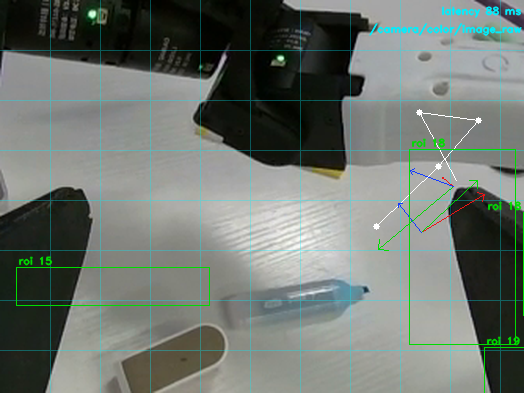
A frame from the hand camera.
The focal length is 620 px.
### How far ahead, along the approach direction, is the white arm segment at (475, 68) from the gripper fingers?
12.0 centimeters

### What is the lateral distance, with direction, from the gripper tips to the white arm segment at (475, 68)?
right 9.2 centimeters

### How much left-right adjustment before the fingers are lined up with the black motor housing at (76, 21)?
left 9.1 centimeters

